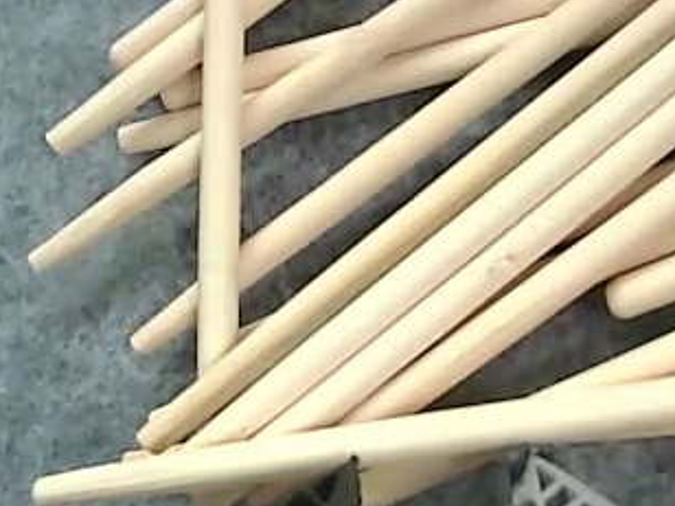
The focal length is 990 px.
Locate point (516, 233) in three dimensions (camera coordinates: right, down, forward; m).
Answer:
(0.023, -0.003, 0.127)

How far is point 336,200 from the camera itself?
0.14 metres

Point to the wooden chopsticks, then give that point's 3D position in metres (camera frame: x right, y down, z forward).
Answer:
(634, 202), at (0.038, -0.007, 0.127)

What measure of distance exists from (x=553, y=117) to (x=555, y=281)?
2.2 cm

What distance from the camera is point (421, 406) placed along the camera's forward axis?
0.423 ft

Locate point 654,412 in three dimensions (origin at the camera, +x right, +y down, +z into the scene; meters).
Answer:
(0.038, 0.019, 0.117)

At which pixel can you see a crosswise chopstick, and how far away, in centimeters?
(590, 419), 11.8 centimeters

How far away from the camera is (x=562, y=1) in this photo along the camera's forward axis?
0.14 meters

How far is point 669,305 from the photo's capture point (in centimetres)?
13.3

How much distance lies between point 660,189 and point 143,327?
0.243 ft

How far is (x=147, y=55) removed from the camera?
0.15 metres

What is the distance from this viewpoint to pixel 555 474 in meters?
0.12

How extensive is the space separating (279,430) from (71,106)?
0.06 m

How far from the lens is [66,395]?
151 millimetres

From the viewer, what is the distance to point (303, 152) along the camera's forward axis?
15.0cm
